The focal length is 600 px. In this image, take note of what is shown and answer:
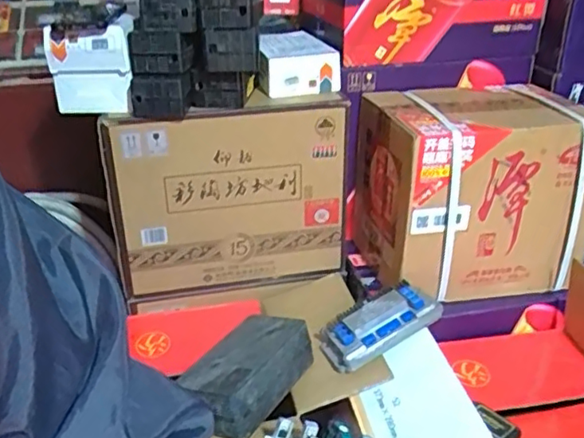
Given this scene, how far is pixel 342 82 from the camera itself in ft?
3.08

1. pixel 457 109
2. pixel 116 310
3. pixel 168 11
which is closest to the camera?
pixel 116 310

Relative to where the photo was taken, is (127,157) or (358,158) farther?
(358,158)

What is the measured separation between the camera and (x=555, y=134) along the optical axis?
2.756ft

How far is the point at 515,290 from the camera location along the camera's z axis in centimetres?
96.0

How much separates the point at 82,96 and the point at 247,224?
1.047ft

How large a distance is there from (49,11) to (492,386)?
115.4cm

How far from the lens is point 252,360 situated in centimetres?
78.5

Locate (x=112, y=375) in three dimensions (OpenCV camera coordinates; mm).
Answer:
(-87, 76, 287)

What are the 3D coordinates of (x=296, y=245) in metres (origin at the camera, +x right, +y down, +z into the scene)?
(0.008, 0.045, 1.011)

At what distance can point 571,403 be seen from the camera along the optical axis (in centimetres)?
84.4

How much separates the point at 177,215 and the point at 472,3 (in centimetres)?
57.3

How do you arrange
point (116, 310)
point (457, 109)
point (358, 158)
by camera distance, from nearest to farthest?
point (116, 310) < point (457, 109) < point (358, 158)

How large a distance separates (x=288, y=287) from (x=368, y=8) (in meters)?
0.47

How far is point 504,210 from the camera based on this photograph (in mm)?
892

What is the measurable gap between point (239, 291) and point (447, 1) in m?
0.58

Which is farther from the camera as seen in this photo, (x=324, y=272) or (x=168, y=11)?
(x=324, y=272)

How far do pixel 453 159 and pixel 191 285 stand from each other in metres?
0.47

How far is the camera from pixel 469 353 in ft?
3.02

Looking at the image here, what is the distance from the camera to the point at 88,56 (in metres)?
0.83

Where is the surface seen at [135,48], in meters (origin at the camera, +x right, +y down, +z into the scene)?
(-0.219, -0.240, 0.830)

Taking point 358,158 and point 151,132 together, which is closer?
point 151,132

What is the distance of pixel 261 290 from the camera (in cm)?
102.3
